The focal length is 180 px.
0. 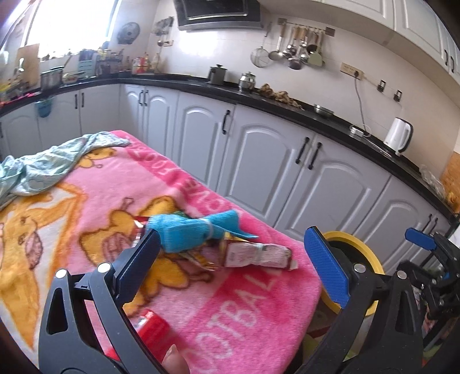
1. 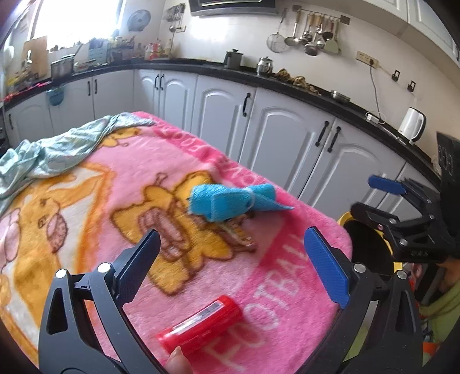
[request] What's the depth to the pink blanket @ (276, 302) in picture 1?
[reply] 17.9 cm
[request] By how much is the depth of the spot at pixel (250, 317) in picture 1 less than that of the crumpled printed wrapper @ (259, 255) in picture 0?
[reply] 8.1 cm
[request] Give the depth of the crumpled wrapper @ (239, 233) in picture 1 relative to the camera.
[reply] 23.2 cm
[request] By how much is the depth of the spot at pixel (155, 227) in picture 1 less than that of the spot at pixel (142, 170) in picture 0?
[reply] 16.3 cm
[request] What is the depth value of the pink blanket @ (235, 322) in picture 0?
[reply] 17.4 cm
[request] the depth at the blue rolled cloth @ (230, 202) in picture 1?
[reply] 22.7 cm
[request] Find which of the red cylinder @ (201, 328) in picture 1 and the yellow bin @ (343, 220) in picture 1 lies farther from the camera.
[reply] the yellow bin
